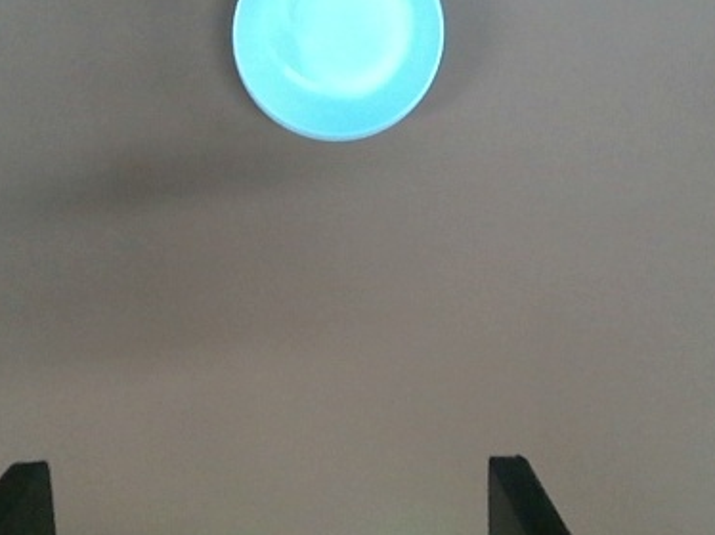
Tell me how far into the scene pixel x=289, y=136 sits, measured from the camera. [cm]
Answer:
48.2
Guess how far pixel x=714, y=297 is from the lens. [cm]
Answer:
54.9
Which has the larger distance to the camera, pixel x=454, y=109 or pixel x=702, y=386?
Answer:
pixel x=702, y=386
Tell me the depth offset from pixel x=201, y=127 to pixel x=687, y=390. [cm]
Answer:
11.1
Estimate the distance between the camera and pixel x=593, y=27. [cm]
Answer:
45.5
Based on this photo, what's the distance between pixel x=289, y=136 and pixel x=702, y=386 in cm?
Answer:
37.0
How far is it from pixel x=687, y=390 over to pixel x=454, y=109 in cm?
Answer:
29.4
